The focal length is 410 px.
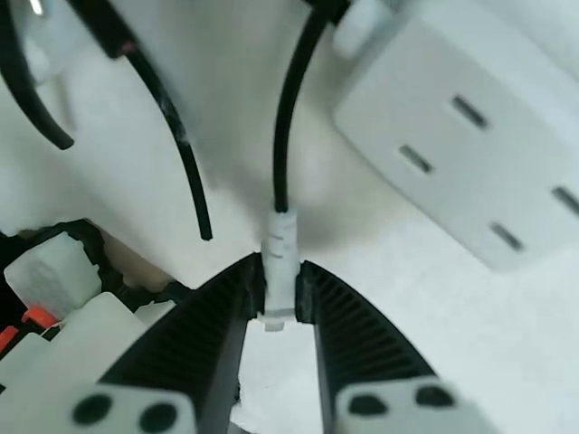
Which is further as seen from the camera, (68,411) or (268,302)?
(268,302)

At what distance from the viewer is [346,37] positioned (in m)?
0.075

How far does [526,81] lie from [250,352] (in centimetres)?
16.5

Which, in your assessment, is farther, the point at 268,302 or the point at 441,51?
the point at 268,302

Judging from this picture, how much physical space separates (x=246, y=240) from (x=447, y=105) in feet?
0.294

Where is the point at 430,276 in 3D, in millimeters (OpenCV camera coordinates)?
(43, 19, 121)

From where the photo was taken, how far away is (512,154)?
0.068 metres

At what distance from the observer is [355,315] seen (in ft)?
0.337

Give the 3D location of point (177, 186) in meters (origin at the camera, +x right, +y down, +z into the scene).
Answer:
(-0.035, -0.008, 0.137)

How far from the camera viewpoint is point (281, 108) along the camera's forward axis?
3.73 inches

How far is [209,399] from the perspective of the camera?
0.080m

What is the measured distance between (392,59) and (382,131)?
1.3cm

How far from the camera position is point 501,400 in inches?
5.47

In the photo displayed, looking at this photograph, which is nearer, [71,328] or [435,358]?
[435,358]

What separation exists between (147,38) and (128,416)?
0.276ft

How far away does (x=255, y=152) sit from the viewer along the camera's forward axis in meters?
0.116

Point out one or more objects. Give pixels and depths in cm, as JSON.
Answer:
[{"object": "small white plug", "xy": [279, 237], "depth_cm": 12.0}, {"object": "socket", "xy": [470, 136], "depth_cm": 6.9}]

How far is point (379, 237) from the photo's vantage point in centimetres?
11.9
